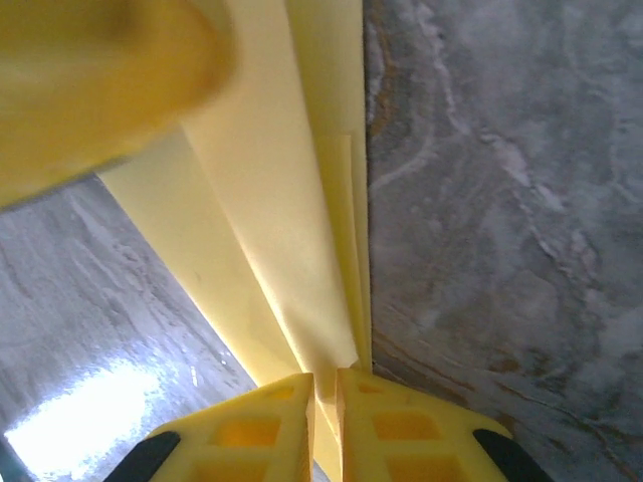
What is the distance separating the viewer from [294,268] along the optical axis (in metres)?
0.086

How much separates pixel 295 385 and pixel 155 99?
62 millimetres

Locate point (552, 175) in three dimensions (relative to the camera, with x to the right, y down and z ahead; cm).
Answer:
(3.6, -1.0, 6.1)

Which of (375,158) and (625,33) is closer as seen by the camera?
(625,33)

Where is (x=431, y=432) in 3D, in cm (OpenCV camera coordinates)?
(1.9, 3.4, 6.9)

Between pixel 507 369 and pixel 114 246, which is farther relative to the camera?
pixel 114 246

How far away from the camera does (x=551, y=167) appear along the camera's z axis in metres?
0.061

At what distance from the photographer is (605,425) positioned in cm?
6.6

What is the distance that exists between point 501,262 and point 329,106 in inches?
1.64

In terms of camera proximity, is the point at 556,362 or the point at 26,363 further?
the point at 26,363

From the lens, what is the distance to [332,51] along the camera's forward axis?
0.228ft

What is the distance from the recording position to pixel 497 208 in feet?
0.219

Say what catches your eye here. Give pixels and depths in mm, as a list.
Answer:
- folded yellow paper (291, 201): 81 mm

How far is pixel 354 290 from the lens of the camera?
81 millimetres

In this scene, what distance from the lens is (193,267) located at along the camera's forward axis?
112 mm

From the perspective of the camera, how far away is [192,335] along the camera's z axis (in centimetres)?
12.4

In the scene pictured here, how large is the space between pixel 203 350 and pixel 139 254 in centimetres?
3.9
